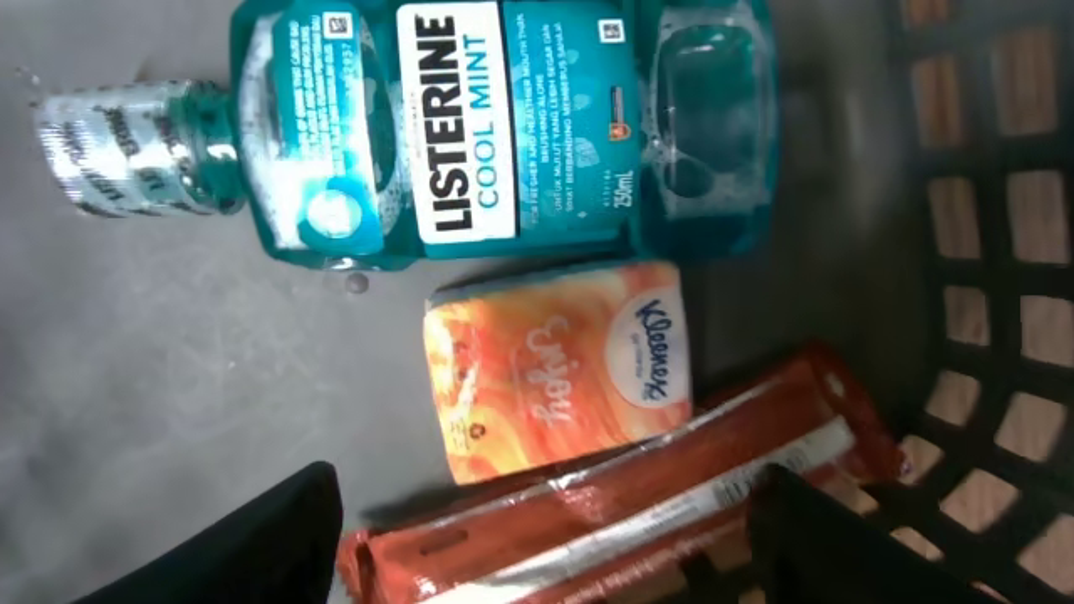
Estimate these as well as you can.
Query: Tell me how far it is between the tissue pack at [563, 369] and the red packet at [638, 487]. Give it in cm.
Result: 4.4 cm.
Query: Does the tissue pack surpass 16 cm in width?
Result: No.
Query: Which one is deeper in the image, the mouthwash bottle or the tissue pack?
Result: The tissue pack.
